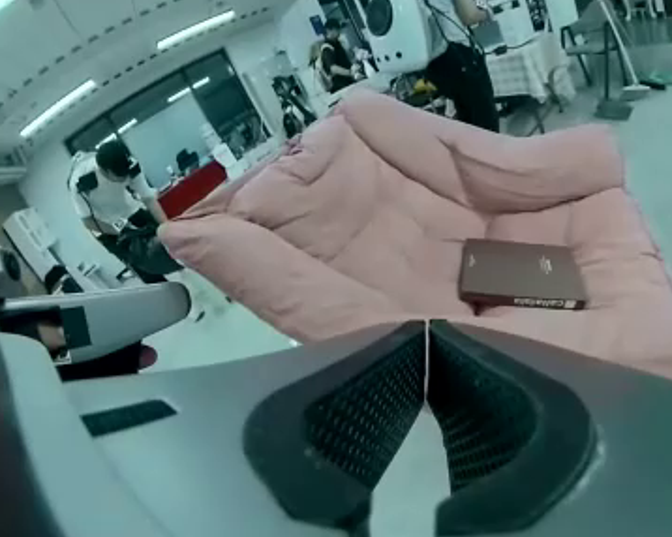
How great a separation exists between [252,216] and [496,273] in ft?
1.48

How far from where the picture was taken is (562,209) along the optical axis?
50.7cm

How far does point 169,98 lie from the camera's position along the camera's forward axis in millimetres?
4226

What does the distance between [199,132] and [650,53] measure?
6296mm

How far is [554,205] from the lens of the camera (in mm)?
519

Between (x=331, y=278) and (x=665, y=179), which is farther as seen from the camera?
(x=665, y=179)

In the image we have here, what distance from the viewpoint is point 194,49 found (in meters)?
4.02

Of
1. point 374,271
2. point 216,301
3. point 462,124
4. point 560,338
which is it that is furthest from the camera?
point 216,301

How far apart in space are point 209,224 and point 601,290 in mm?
657

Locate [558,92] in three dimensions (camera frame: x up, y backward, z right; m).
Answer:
(1.199, -1.331, 1.546)

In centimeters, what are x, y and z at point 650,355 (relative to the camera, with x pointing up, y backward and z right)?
(-11.0, -17.0, 27.6)

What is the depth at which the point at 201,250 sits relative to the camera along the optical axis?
36.4 cm

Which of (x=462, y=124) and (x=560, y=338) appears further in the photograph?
(x=462, y=124)

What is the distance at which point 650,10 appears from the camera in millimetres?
1045

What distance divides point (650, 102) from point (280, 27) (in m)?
5.60

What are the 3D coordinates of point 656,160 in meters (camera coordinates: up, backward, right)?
(0.423, -0.748, 1.535)

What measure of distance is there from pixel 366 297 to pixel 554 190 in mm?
496

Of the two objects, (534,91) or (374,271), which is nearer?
(374,271)

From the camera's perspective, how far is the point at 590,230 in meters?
0.45

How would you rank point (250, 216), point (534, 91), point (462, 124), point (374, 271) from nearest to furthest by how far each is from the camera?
point (250, 216)
point (374, 271)
point (462, 124)
point (534, 91)

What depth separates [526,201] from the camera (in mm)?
547

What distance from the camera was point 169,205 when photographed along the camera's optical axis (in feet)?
9.29

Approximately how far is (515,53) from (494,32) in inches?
12.07
